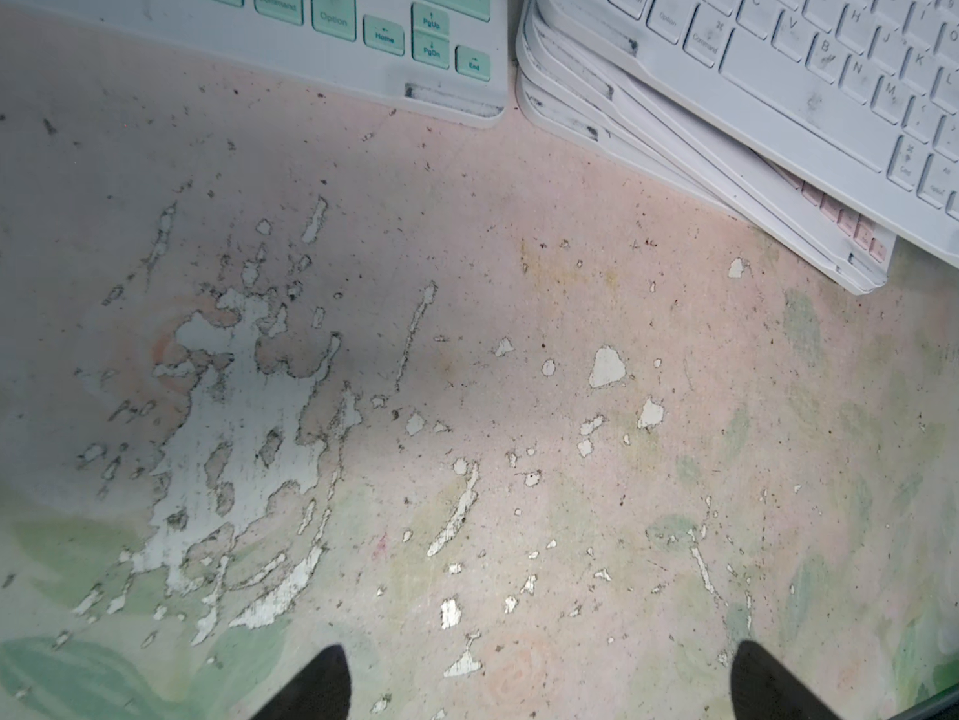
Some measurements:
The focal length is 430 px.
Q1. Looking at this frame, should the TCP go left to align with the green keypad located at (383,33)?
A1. yes

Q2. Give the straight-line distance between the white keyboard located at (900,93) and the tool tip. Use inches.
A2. approx 10.5 inches

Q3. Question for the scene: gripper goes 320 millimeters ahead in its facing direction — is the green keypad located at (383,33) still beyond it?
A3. no

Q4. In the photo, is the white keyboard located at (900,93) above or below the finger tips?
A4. above

